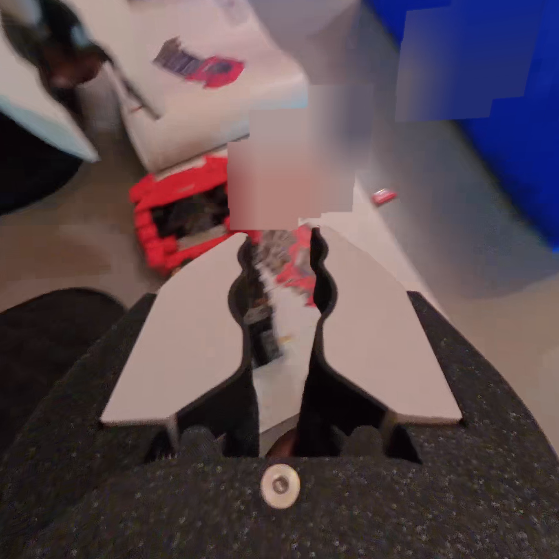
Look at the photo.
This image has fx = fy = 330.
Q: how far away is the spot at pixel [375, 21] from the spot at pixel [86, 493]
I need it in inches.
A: ~13.5 inches
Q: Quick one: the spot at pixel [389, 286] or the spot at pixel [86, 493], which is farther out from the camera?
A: The spot at pixel [389, 286] is the farther one.
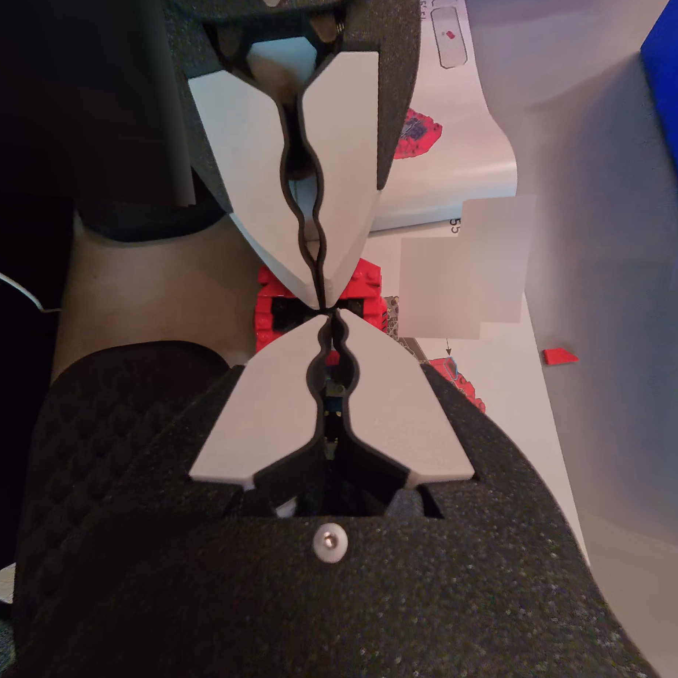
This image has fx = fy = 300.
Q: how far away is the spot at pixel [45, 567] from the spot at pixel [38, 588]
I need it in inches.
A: ~0.4 inches
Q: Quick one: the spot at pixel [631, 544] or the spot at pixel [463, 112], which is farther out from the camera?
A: The spot at pixel [463, 112] is the farther one.
